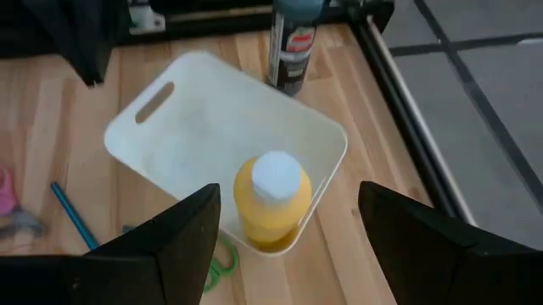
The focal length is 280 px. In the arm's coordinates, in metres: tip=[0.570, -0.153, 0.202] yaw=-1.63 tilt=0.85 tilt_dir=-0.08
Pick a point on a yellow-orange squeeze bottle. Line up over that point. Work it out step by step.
Yellow-orange squeeze bottle: pixel (271, 203)
Going straight down, the gripper lands at: (281, 249)
Error right in the picture ~ -0.009 m
Error up in the picture ~ 0.015 m
Picture right, in the arm's axes = (cos(yaw), sin(yaw)) = (cos(-1.63), sin(-1.63)) = (-0.059, -0.998)
Picture up, in the arm's axes = (-sin(yaw), cos(yaw)) = (0.998, -0.059)
Move = error right * picture right + error up * picture up = -0.009 * (-0.059, -0.998) + 0.015 * (0.998, -0.059) = (0.016, 0.008) m
Goal = tip + move = (0.570, -0.153) + (0.016, 0.008) = (0.586, -0.145) m
Length of the move = sqrt(0.016**2 + 0.008**2) = 0.018 m
Lined up to begin with (within 0.02 m)? 0.018 < 0.02, so yes
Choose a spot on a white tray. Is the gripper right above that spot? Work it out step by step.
White tray: pixel (204, 127)
Going straight down, the gripper lands at: (281, 249)
Error right in the picture ~ -0.090 m
Error up in the picture ~ 0.157 m
Picture right, in the arm's axes = (cos(yaw), sin(yaw)) = (cos(-1.63), sin(-1.63)) = (-0.059, -0.998)
Picture up, in the arm's axes = (-sin(yaw), cos(yaw)) = (0.998, -0.059)
Move = error right * picture right + error up * picture up = -0.090 * (-0.059, -0.998) + 0.157 * (0.998, -0.059) = (0.162, 0.081) m
Goal = tip + move = (0.570, -0.153) + (0.162, 0.081) = (0.732, -0.072) m
Length of the move = sqrt(0.162**2 + 0.081**2) = 0.181 m
Lined up (within 0.02 m)? 0.181 >= 0.02, so no
